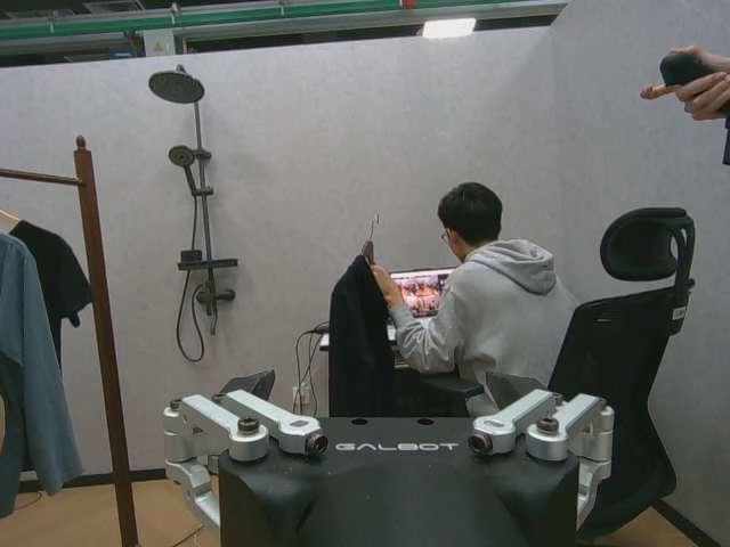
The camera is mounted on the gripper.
Question: distance from camera to point (553, 316) (cm)? Reply in plain English.
Answer: Approximately 112 centimeters.

Question: Farther one, point (424, 308) or point (470, 318)? Reply in plain English.
Answer: Probably point (424, 308).

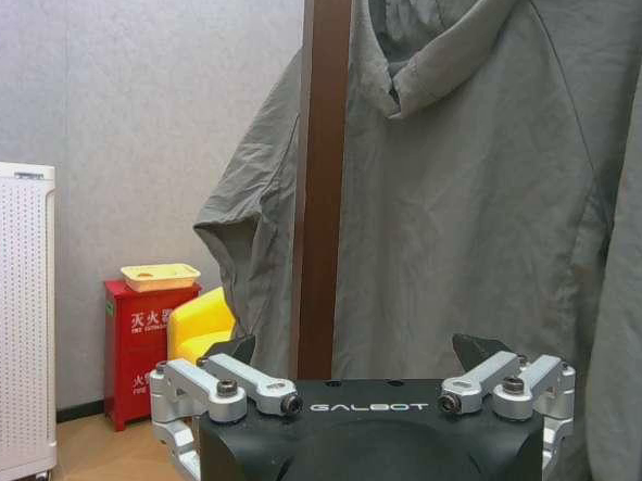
Question: distance from camera to point (237, 33) (cm)? Reply in plain English.
Answer: Approximately 180 centimeters.

